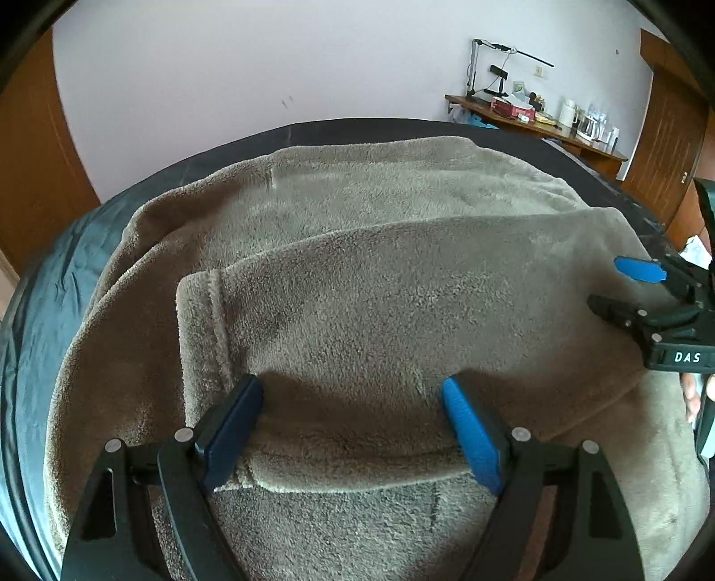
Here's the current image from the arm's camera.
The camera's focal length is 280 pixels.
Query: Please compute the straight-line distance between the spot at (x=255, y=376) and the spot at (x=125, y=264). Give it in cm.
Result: roughly 13.0 cm
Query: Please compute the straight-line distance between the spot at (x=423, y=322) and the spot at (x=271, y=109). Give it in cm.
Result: roughly 152.5 cm
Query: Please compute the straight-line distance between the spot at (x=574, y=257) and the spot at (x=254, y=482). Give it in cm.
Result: roughly 23.1 cm
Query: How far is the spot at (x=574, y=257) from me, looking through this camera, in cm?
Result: roughly 14.4 cm
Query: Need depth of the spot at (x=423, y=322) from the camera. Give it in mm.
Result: roughly 123 mm
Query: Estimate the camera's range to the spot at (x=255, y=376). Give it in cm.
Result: roughly 10.3 cm
